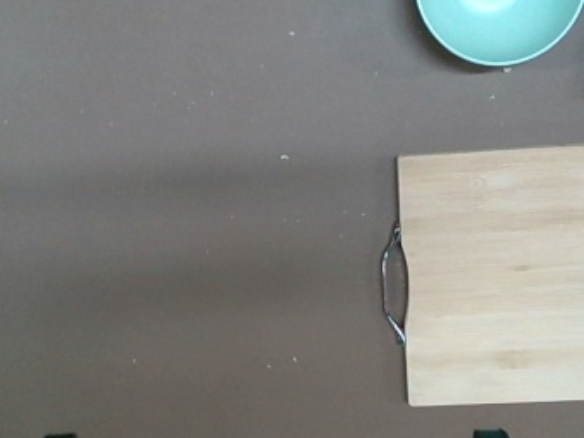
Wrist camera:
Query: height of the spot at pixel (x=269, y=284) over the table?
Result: It's 0.000 metres up.
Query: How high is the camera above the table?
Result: The camera is at 0.592 metres.
